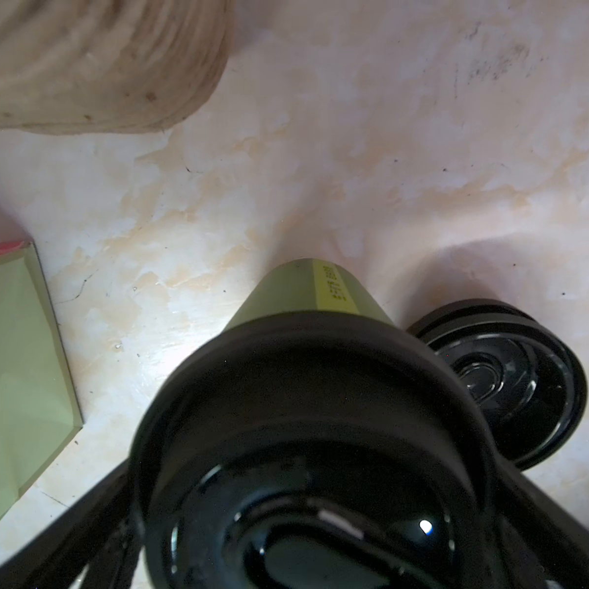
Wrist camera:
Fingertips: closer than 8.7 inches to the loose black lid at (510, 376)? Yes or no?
Yes
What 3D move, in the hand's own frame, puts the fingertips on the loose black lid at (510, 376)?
Right 4.2 inches, down 1.3 inches, forward 2.7 inches
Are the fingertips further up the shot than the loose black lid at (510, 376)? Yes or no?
No
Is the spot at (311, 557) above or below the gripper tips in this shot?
Below
